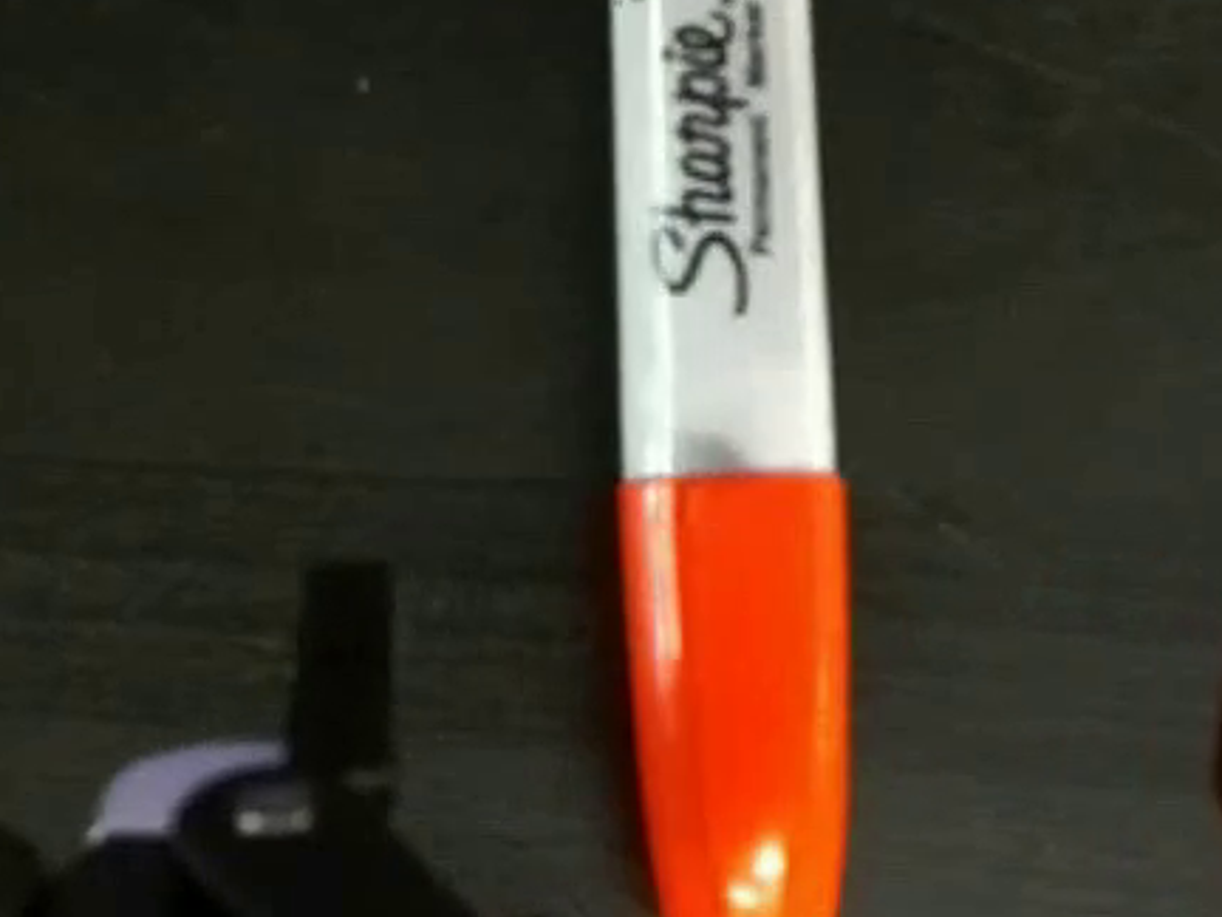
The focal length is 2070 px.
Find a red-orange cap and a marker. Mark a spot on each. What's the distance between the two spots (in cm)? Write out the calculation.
Red-orange cap: pixel (728, 536), depth ≈ 20.9 cm
Marker: pixel (717, 168), depth ≈ 21.5 cm
Gap across the image ≈ 3.8 cm
Depth gap = 21.5 − 20.9 = 0.6 cm
Straight-line distance = √(gap across the image² + depth gap²) = √(3.8² + 0.6²) = 3.8 cm
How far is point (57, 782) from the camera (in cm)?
21.6
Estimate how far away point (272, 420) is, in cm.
22.0
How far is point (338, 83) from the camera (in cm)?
22.3
